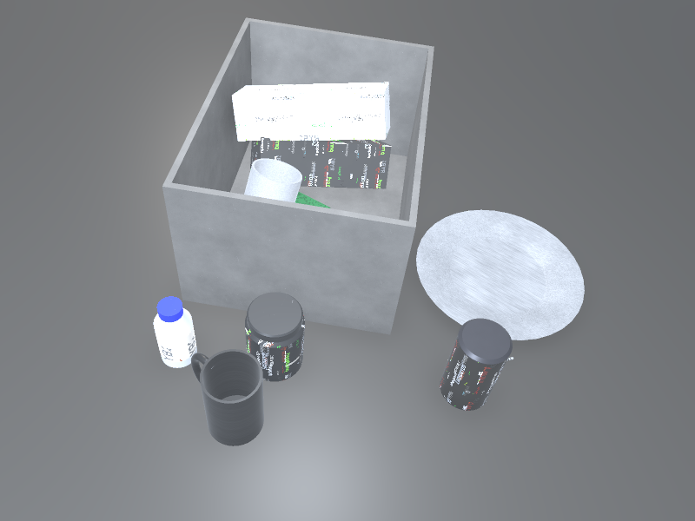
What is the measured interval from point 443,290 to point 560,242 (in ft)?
0.75

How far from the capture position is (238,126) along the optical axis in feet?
3.17

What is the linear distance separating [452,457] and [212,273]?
390mm

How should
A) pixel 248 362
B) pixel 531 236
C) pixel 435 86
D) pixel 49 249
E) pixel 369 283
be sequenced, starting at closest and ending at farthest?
pixel 248 362
pixel 369 283
pixel 49 249
pixel 531 236
pixel 435 86

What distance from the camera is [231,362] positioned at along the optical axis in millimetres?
766

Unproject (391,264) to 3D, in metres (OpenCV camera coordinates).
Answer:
(0.054, 0.005, 0.800)

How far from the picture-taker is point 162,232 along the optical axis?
1.00 m

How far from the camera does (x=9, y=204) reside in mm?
1013

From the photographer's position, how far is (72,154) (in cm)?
110.0

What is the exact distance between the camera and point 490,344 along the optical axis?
0.77 metres

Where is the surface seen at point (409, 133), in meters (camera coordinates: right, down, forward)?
(0.109, -0.223, 1.129)

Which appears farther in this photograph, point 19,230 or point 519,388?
point 19,230

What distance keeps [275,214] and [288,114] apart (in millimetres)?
241

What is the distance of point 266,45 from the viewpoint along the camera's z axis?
3.413 ft

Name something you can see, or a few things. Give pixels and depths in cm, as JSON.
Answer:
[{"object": "box", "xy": [313, 111], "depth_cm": 93.6}, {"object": "bottle", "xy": [175, 333], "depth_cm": 79.4}, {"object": "can", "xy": [475, 363], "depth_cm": 75.9}, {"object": "jar", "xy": [275, 334], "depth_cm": 76.9}]

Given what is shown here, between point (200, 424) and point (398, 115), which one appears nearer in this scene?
point (200, 424)

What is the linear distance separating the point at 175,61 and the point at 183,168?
603 millimetres

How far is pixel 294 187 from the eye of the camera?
2.925 ft
